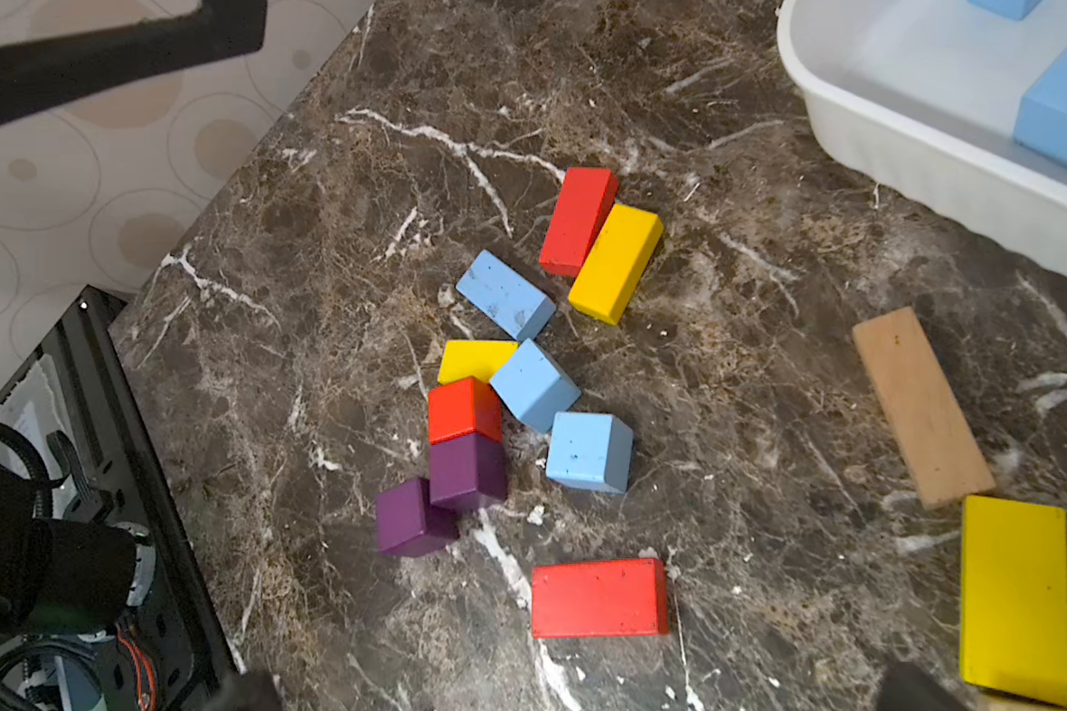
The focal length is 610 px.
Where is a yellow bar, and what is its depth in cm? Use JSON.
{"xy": [630, 231], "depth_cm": 33.1}
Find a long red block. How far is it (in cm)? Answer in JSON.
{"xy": [600, 596], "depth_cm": 26.9}
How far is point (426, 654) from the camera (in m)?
0.311
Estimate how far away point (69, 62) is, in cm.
13.6
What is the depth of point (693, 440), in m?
0.292
